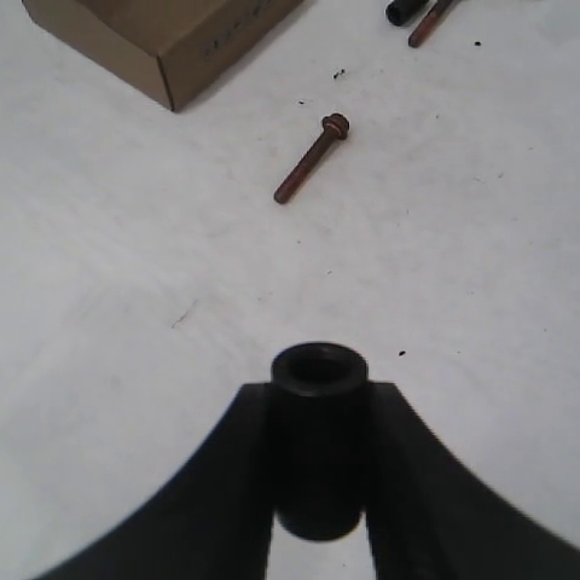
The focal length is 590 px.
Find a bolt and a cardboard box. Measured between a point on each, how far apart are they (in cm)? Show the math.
Bolt: pixel (336, 126), depth ≈ 40.3 cm
Cardboard box: pixel (167, 47), depth ≈ 38.5 cm
Difference in the image plane ≈ 11.8 cm
Depth difference = 40.3 − 38.5 = 1.8 cm
Total distance = √(difference in the image plane² + depth difference²) = √(11.8² + 1.8²) = 11.9 cm
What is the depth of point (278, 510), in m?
0.11
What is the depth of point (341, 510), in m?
0.11
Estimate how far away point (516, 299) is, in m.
0.36
